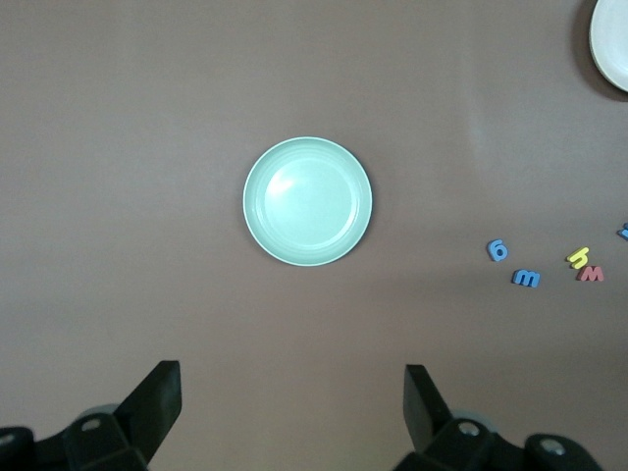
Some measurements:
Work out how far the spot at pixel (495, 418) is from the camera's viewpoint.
About 0.649 metres from the camera.
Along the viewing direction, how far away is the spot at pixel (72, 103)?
The camera is 0.606 metres from the spot at pixel (72, 103).
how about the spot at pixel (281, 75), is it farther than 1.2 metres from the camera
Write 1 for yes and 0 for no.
0
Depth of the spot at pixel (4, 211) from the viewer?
The spot at pixel (4, 211) sits about 0.627 metres away.
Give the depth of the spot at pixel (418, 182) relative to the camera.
About 0.608 metres from the camera.
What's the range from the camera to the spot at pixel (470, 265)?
0.622 metres or so.
